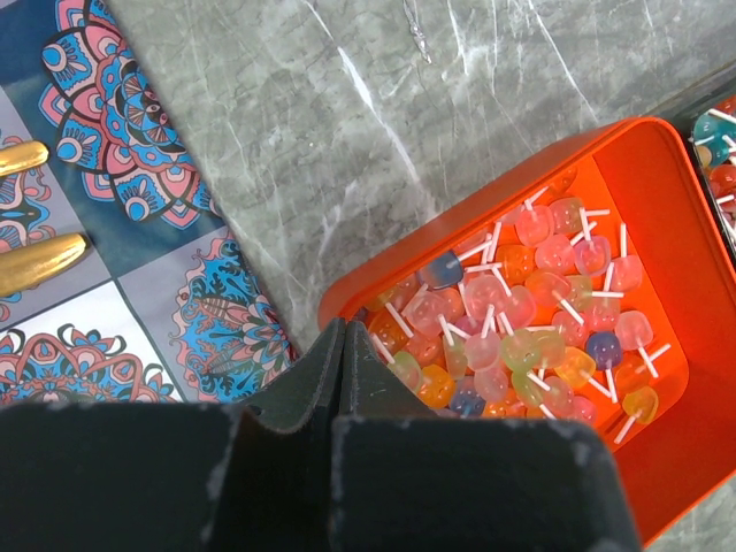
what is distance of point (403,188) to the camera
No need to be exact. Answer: 23 cm or so.
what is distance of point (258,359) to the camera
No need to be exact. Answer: 22 cm or so.
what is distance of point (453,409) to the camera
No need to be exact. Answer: 24 cm or so.
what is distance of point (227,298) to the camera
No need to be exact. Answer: 21 cm or so.
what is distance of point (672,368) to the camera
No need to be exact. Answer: 28 cm or so.
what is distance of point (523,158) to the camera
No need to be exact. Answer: 25 cm or so.
